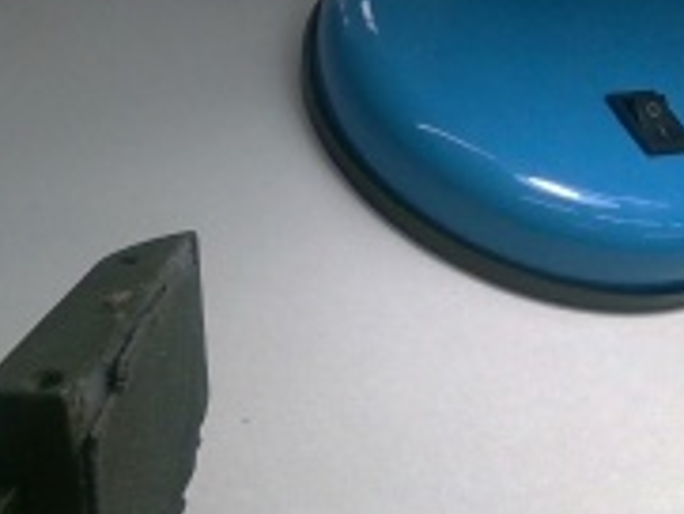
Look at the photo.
Prompt: If you stretched a string from the point at 666,255 straight to the point at 462,9, how long would it be?
Response: Approx. 8.3 centimetres.

Prompt: So how far is the point at 561,360 from the point at 655,451?
Response: Approx. 2.8 centimetres.

Prompt: Estimate the camera's range to the point at 561,360.
Response: Approx. 18.0 centimetres.

Prompt: In three-dimensional space, how far apart are the point at 77,198 and the point at 372,51?
Response: Approx. 7.7 centimetres.

Prompt: Given 10 centimetres, is the point at 636,326 nearer the camera than that?
Response: Nope.

Prompt: From the viewpoint of this shot, is the point at 462,9 under 50 centimetres away?
Response: Yep.

